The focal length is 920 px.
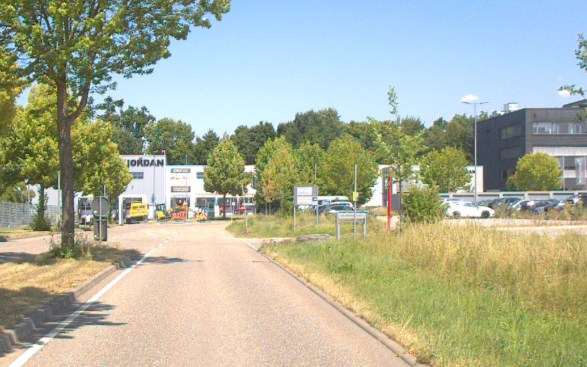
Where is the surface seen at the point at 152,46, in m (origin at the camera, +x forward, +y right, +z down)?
(21.26, -3.29, -3.04)

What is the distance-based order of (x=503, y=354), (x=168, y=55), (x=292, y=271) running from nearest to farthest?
(x=503, y=354)
(x=292, y=271)
(x=168, y=55)

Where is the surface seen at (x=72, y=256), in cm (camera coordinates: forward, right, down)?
(2091, -513, 161)

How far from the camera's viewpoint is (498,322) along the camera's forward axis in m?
10.5

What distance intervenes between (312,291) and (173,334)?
19.9 feet

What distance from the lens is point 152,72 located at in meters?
21.6

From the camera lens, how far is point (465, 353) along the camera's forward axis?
27.8ft

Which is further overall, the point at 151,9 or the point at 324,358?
the point at 151,9

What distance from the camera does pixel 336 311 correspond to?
13229 mm

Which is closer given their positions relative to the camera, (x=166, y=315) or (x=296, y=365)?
(x=296, y=365)

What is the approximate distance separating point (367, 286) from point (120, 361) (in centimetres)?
750

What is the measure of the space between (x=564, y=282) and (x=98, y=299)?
6.92 metres

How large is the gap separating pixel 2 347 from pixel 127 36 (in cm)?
1435

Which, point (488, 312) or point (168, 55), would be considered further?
point (168, 55)

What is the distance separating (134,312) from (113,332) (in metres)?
2.08

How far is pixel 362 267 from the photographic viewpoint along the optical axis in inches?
742

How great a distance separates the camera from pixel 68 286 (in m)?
15.1

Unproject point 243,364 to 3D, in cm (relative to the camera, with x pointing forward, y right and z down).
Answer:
(873, -48, 165)

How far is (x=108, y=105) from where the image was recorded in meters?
23.1

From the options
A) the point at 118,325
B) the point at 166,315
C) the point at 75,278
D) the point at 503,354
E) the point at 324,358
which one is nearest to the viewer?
the point at 503,354

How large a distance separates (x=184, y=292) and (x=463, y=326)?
6.76 metres

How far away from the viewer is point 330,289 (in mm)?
15883

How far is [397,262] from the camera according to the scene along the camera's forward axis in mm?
19707
